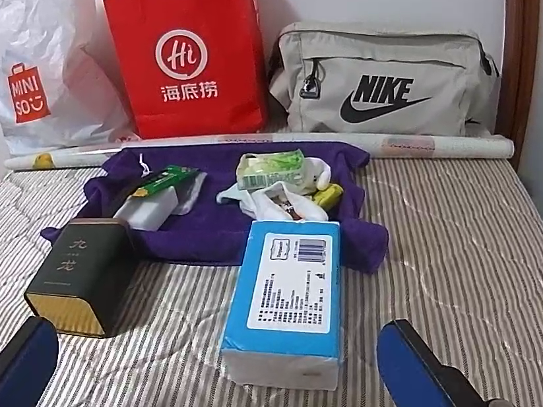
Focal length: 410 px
Q1. Does a leftward nudge carry the white Miniso plastic bag @ [53, 93] away from the centre or toward the centre of the image?
Options: toward the centre | away from the centre
A1. away from the centre

Q2. Photographed from the same distance, which would take up more pixels in the image, the blue box @ [281, 338] or the white Miniso plastic bag @ [53, 93]?
Options: the blue box | the white Miniso plastic bag
A2. the white Miniso plastic bag

